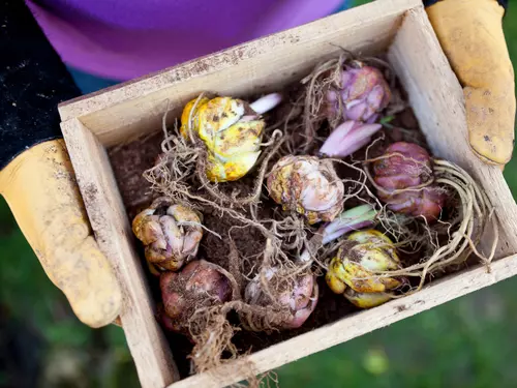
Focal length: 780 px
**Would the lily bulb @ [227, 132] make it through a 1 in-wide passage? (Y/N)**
N

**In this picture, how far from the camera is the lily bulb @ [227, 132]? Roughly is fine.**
Roughly 28 in.

